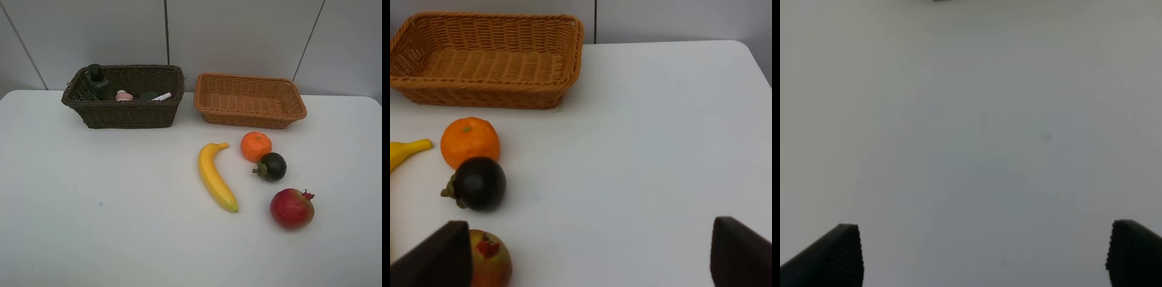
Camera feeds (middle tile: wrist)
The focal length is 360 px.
The pomegranate at (488,260) — left of the gripper or not?
a. Yes
b. No
a. Yes

hmm, the light orange-brown basket at (480,96)... left of my hand or right?
a. left
b. right
a. left

The mangosteen at (480,183), relative to the gripper: left side or right side?
a. left
b. right
a. left

